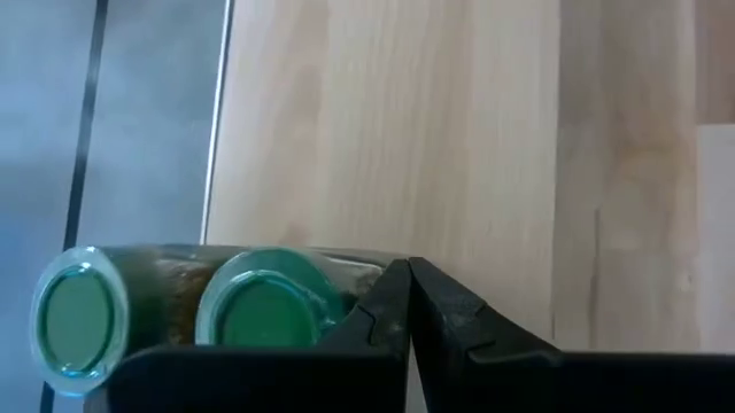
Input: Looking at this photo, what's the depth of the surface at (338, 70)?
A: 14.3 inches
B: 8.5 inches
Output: B
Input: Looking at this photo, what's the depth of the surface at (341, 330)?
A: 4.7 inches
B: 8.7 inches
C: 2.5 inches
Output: C
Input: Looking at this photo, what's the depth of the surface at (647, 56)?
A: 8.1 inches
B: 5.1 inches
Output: A
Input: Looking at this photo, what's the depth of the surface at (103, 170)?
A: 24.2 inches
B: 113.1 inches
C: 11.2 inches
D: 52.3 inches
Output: D
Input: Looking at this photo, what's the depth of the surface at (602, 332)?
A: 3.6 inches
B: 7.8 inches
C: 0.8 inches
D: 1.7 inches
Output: B
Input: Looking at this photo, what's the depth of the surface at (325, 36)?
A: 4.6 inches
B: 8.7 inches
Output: B
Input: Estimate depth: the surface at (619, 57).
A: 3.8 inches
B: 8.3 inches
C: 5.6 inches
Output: B
